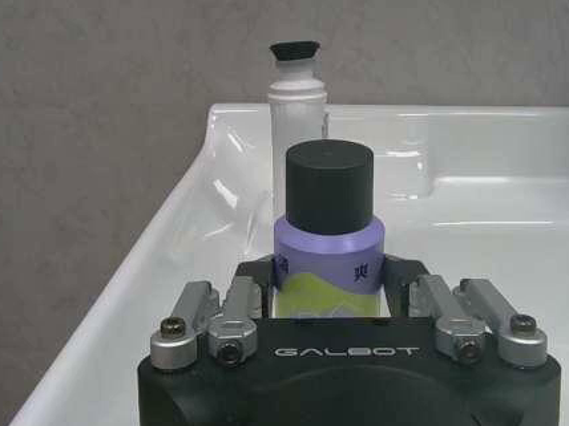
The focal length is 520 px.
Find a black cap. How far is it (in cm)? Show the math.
Pixel: (329, 171)
Endpoints: (286, 187), (372, 187)
Apparent span = 372 − 286 = 86 px
True span ≈ 3.2 cm
Distance = focal length × true span / apparent span = 520 × 3.2 / 86 = 19.3 cm
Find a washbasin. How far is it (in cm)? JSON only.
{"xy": [484, 193], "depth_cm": 48.8}
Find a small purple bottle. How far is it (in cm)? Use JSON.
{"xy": [329, 238], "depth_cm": 18.8}
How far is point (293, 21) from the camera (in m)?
0.51
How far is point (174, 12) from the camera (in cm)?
50.6
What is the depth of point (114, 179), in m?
0.56
